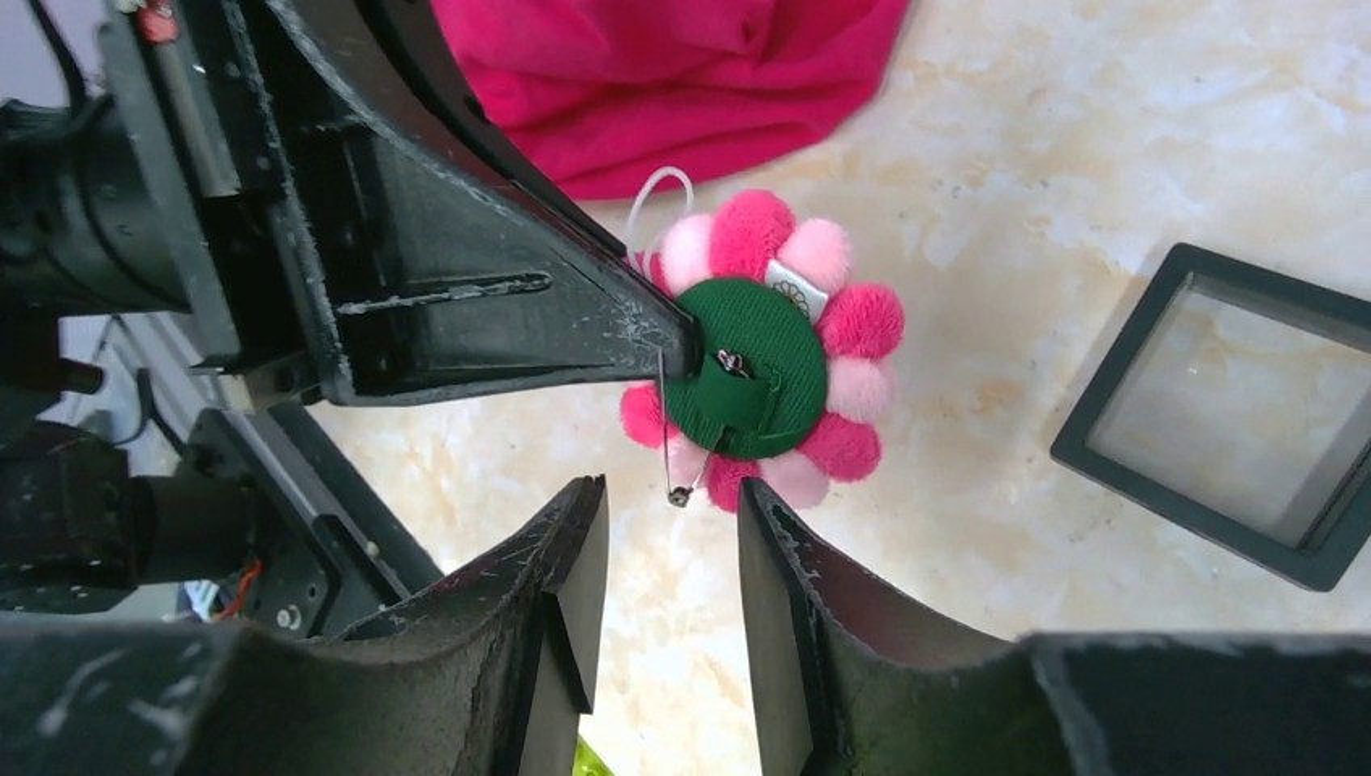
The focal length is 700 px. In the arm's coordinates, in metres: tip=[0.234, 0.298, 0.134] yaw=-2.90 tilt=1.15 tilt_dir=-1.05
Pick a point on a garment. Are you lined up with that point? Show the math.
Garment: pixel (607, 120)
Going straight down, the gripper lands at: (705, 493)
Error right in the picture ≈ -0.087 m
Error up in the picture ≈ 0.166 m
Picture right, in the arm's axes = (cos(yaw), sin(yaw)) = (cos(-2.90), sin(-2.90)) = (-0.971, -0.239)
Picture up, in the arm's axes = (-sin(yaw), cos(yaw)) = (0.239, -0.971)
Move = error right · picture right + error up · picture up = -0.087 · (-0.971, -0.239) + 0.166 · (0.239, -0.971) = (0.124, -0.140) m
Target = tip + move = (0.234, 0.298) + (0.124, -0.140) = (0.358, 0.158) m
Length of the move = √(0.124² + (-0.140)²) = 0.187 m
Lined up (within 0.02 m)? 0.187 ≥ 0.02, so no
